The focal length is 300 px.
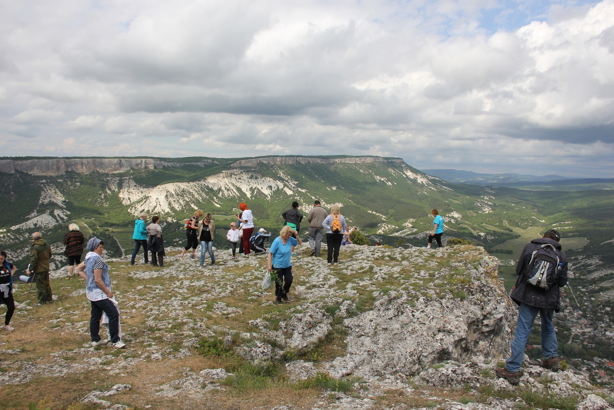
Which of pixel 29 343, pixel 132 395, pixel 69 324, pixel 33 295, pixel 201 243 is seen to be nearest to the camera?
pixel 132 395

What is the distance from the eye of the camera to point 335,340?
10.5 metres

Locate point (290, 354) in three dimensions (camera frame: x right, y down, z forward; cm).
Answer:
(-54, 477, 947)

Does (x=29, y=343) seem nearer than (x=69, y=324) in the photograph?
Yes

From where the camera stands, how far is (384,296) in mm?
12788

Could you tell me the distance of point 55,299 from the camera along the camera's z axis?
13.7 metres

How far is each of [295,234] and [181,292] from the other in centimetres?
624

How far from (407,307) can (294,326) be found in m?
4.50

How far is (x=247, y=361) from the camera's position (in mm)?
8868

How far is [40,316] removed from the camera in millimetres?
11728

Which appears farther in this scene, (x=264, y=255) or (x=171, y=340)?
(x=264, y=255)

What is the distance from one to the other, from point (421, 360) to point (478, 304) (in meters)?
4.66

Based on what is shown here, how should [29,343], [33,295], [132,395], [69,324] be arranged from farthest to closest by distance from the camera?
[33,295] → [69,324] → [29,343] → [132,395]

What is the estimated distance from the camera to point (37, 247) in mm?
13375

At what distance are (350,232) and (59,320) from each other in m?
17.0

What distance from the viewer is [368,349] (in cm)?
1010

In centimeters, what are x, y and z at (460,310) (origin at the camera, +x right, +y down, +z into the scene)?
(613, 427, 1194)

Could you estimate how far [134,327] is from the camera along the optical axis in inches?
417

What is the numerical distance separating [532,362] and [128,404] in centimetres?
977

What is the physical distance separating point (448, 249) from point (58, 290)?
22.6 metres

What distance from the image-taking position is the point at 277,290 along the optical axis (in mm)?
12621

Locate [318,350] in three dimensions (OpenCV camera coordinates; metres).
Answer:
(0.39, 4.87, 9.98)

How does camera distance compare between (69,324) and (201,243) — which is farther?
(201,243)
